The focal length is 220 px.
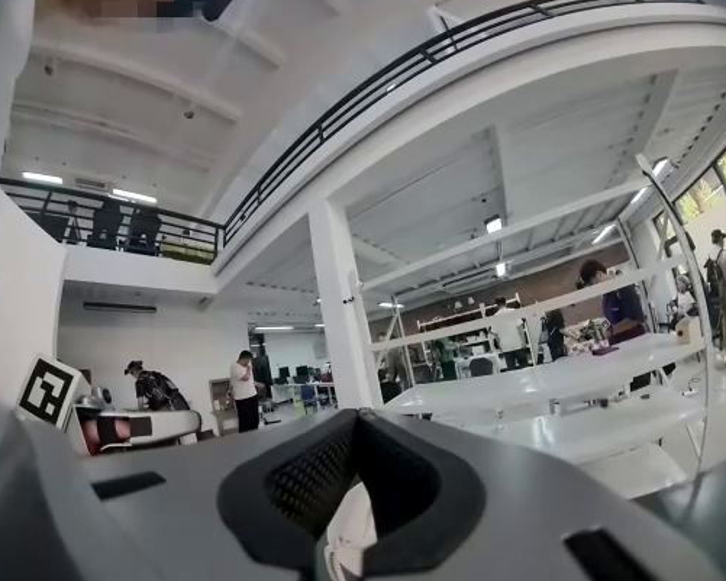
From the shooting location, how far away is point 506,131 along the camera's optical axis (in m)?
1.30

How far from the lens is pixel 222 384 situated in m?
3.69

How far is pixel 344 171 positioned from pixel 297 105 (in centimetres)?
188.0

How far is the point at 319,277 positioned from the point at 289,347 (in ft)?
14.34

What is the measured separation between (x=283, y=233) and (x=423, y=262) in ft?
4.79

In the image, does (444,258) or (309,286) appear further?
(309,286)

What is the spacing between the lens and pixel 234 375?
3.16 metres

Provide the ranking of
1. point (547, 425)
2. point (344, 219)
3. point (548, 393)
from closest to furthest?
point (548, 393)
point (547, 425)
point (344, 219)

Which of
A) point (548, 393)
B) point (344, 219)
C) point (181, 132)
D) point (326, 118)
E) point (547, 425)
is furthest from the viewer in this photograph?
point (181, 132)

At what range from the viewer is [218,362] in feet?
12.57

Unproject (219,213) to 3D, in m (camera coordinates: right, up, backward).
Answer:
(-3.008, 1.658, -4.031)

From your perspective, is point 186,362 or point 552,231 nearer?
point 552,231

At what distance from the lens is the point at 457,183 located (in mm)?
2145

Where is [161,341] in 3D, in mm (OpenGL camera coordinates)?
(-3640, -876, -3052)

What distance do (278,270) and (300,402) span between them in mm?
3815

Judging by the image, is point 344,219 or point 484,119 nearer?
point 484,119

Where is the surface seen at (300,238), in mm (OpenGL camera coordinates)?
(-665, 565, -2282)

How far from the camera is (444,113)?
1.15 metres

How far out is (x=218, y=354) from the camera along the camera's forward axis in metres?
3.89

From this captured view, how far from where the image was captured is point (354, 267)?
5.651 ft

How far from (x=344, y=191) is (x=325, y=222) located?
0.29 m

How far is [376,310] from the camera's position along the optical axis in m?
5.16

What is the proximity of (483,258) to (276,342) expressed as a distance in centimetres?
509.4
